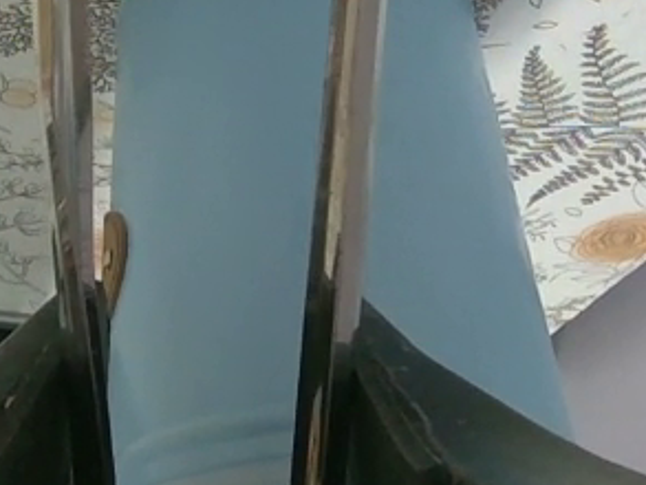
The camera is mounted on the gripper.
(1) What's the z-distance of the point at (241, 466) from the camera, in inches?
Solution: 6.8 in.
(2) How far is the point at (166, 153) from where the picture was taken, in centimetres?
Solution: 21.9 cm.
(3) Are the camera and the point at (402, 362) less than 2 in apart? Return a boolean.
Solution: False
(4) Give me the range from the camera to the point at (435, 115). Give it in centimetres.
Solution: 22.2 cm.
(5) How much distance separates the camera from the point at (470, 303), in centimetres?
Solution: 19.6 cm.
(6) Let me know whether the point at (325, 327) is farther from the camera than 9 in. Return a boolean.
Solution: False
